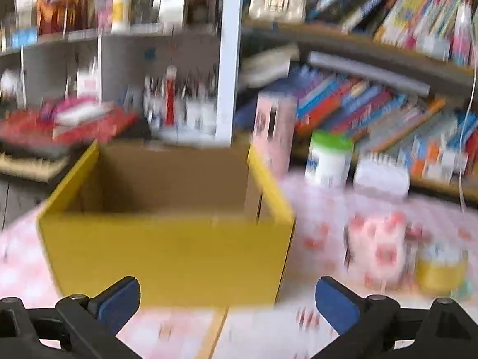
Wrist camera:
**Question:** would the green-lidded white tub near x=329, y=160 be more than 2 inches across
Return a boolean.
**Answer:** True

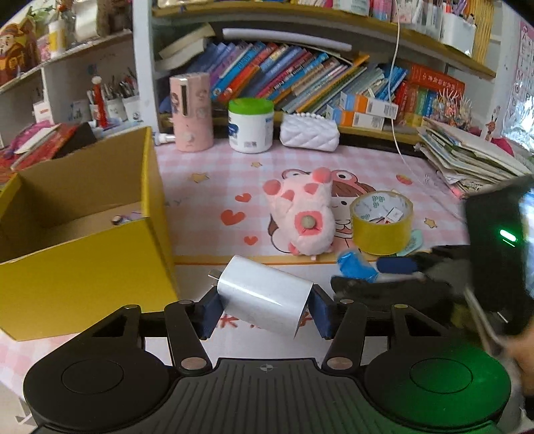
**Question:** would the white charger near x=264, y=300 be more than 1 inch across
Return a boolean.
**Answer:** True

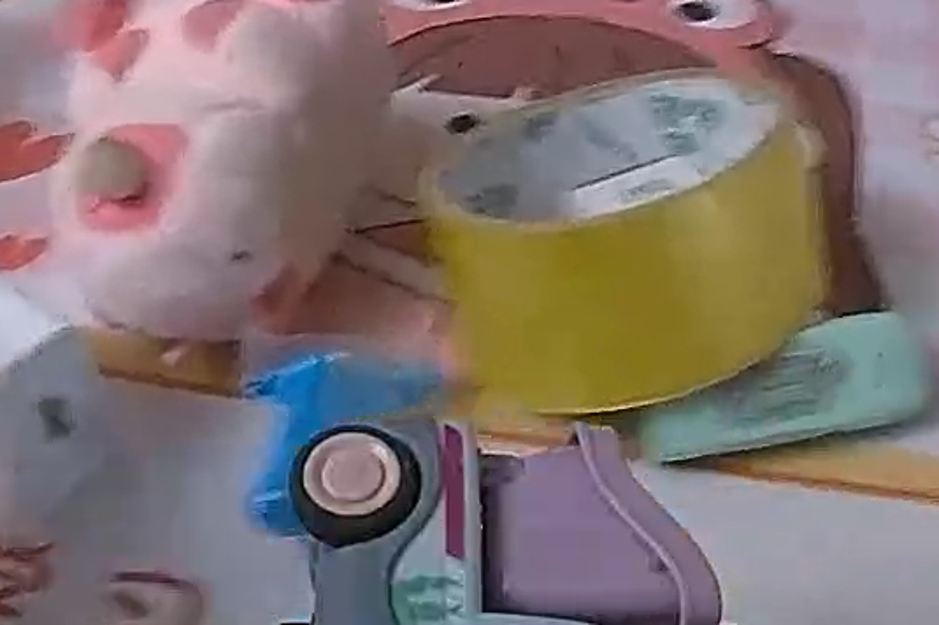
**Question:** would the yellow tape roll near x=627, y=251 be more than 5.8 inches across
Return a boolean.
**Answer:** False

